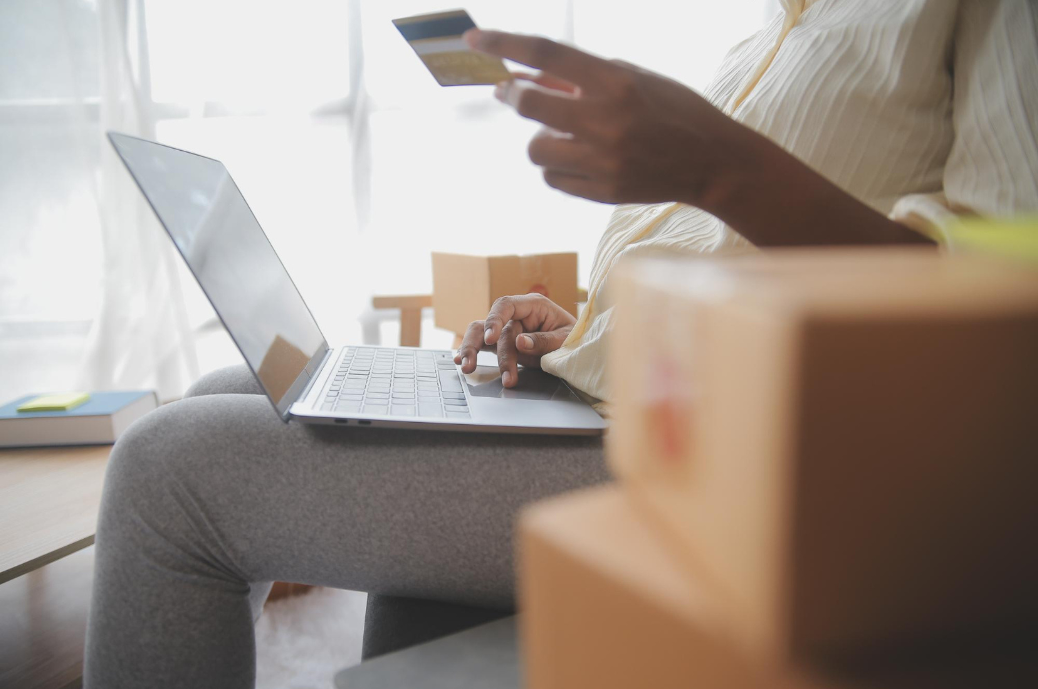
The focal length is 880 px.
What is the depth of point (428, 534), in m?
0.493
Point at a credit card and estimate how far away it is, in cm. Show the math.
Pixel: (450, 49)
Opposite edges: (394, 19), (499, 82)
Span in pixels = sqrt((499 - 394)^2 + (82 - 19)^2) = 122 px
Actual span: about 7.1 cm
Depth = focal length * actual span / span in pixels = 880 * 7.1 / 122 = 51.2 cm
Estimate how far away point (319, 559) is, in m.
0.503
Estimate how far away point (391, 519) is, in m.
0.493
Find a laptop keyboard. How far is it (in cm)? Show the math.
Pixel: (397, 384)
Opposite edges: (329, 381), (463, 388)
Span in pixels = sqrt((463 - 329)^2 + (388 - 381)^2) = 134 px
Actual span: about 10.0 cm
Depth = focal length * actual span / span in pixels = 880 * 10.0 / 134 = 65.7 cm
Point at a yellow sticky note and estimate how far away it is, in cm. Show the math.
Pixel: (54, 402)
Opposite edges: (18, 408), (90, 396)
Span in pixels = sqrt((90 - 18)^2 + (408 - 396)^2) = 73 px
Actual span: about 7.8 cm
Depth = focal length * actual span / span in pixels = 880 * 7.8 / 73 = 94.0 cm
